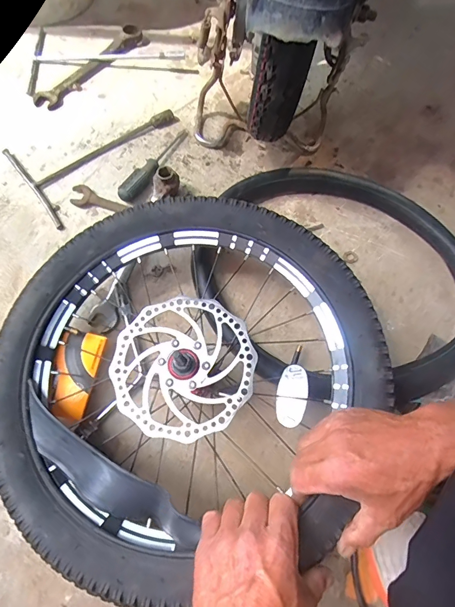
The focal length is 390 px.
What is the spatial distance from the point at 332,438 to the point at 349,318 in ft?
0.478

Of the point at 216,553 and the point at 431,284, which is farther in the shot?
the point at 431,284

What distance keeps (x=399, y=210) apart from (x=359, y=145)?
167mm

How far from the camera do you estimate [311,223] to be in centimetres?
67.2

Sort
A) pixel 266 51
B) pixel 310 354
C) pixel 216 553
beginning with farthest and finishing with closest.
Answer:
pixel 310 354
pixel 266 51
pixel 216 553

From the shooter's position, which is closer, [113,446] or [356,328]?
[356,328]

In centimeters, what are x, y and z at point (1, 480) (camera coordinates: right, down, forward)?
(-22.9, 17.8, 39.0)

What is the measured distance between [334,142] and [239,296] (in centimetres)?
40.2

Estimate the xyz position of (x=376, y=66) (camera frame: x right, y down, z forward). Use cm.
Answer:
(34.5, -54.8, 89.3)

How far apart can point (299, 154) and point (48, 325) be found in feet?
1.770

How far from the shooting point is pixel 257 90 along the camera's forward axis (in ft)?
1.620

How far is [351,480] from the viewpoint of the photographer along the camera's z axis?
32.2 cm

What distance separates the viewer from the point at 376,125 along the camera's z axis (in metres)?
0.793

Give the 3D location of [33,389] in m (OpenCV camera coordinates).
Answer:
(-0.218, 0.096, 0.434)

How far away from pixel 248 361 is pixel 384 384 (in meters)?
0.144

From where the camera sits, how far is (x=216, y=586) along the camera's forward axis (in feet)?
0.970

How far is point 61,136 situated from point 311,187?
458 millimetres

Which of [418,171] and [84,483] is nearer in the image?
[84,483]

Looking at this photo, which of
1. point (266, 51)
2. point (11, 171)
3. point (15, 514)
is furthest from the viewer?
point (11, 171)

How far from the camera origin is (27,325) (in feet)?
1.485

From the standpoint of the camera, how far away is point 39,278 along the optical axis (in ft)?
1.550

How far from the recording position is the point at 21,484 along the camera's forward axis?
1.285 ft

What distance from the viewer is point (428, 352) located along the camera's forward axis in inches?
22.25
